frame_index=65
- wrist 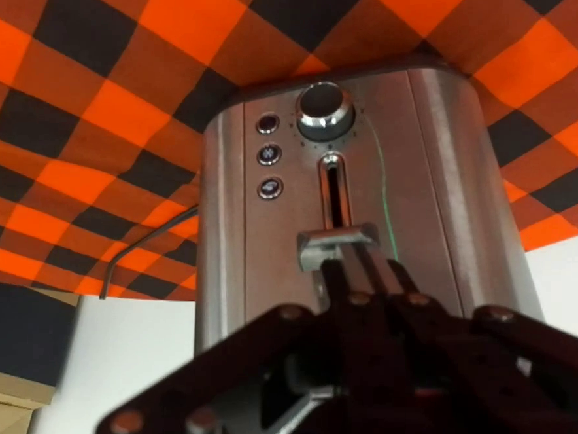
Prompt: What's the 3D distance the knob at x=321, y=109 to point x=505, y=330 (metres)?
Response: 0.129

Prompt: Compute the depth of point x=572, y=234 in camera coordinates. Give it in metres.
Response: 0.387

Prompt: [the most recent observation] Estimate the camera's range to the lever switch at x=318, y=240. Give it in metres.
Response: 0.177

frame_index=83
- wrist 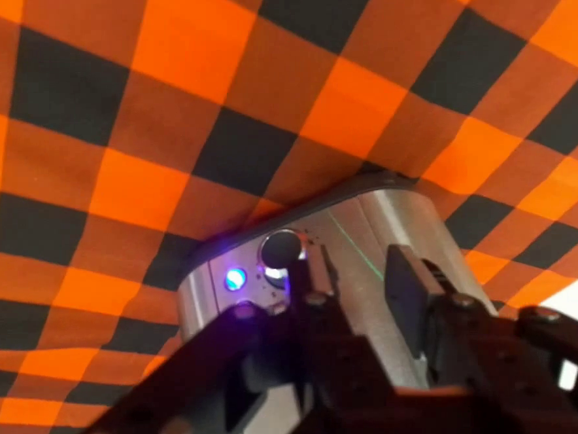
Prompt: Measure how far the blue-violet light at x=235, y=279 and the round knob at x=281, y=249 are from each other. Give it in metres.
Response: 0.031

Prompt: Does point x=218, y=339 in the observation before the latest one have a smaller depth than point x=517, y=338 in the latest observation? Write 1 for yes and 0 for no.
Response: 0

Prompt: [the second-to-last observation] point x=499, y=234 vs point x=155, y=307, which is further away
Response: point x=155, y=307

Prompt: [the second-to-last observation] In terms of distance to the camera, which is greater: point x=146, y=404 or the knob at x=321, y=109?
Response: knob at x=321, y=109

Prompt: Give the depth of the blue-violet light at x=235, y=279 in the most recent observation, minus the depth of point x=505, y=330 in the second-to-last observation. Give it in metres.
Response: 0.113

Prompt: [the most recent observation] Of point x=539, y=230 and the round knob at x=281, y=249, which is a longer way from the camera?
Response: point x=539, y=230

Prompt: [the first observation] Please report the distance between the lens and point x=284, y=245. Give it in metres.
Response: 0.204

